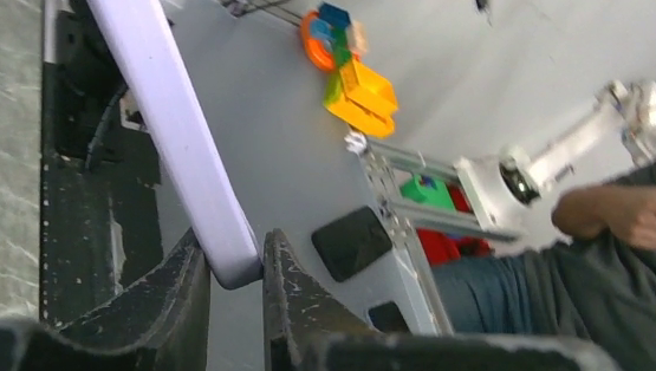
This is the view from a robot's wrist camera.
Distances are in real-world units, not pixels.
Prompt: Please estimate how far pixel <450, 187> lies from pixel <47, 207>. Use a full sentence.
Response: The segment joining pixel <450, 187> and pixel <47, 207> has a length of 78.4 cm.

Prompt: Depth to pixel <195, 222>, please. Use a full sentence.
Response: Measured from the camera, pixel <195, 222> is 11.6 cm away.

Prompt: What is the range offset of pixel <14, 96> behind pixel <41, 294>? Use a full sentence.
Response: The additional distance from the camera to pixel <14, 96>, beyond pixel <41, 294>, is 7.0 cm.

Prompt: I'd like to know the distance between pixel <277, 138> and pixel <501, 109>. Use a full sentence.
Response: Pixel <277, 138> and pixel <501, 109> sit about 142.0 cm from each other.

Prompt: I need to know: is pixel <47, 207> over 76 cm from the camera?
Response: nope

Prompt: Order pixel <277, 138> and pixel <450, 187> by distance to the camera: which is closest? Use a full sentence.
Response: Of pixel <450, 187> and pixel <277, 138>, the one nearer the lens is pixel <277, 138>.

Prompt: distance camera pixel <501, 109>
Use a full sentence.
Response: Pixel <501, 109> appears at a camera distance of 194.6 cm.

